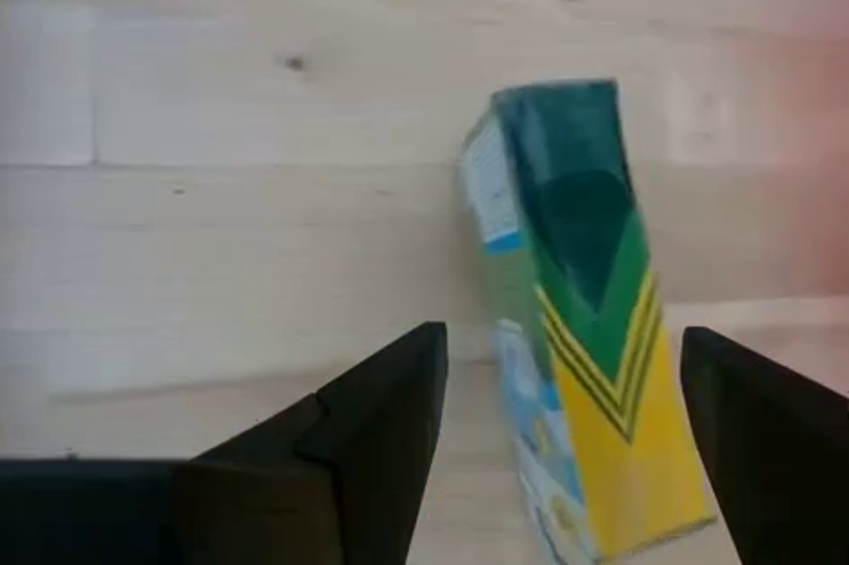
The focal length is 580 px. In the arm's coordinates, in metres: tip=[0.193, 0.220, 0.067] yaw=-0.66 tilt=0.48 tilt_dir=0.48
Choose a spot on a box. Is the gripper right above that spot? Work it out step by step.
Box: at (603, 445)
Where the gripper would land: (533, 341)
Gap right in the image: about 0.015 m
Gap up in the image: about -0.023 m
Image right, in the arm's axes = (cos(yaw), sin(yaw)) = (cos(-0.66), sin(-0.66)) = (0.790, -0.613)
Image up, in the arm's axes = (-sin(yaw), cos(yaw)) = (0.613, 0.790)
Move = gap right * image right + gap up * image up = 0.015 * (0.790, -0.613) + (-0.023) * (0.613, 0.790) = (-0.002, -0.027) m
Goal = tip + move = (0.193, 0.220) + (-0.002, -0.027) = (0.191, 0.193) m
Distance to move = sqrt((-0.002)^2 + (-0.027)^2) = 0.027 m
Lined up (within 0.02 m)? 0.027 >= 0.02, so no
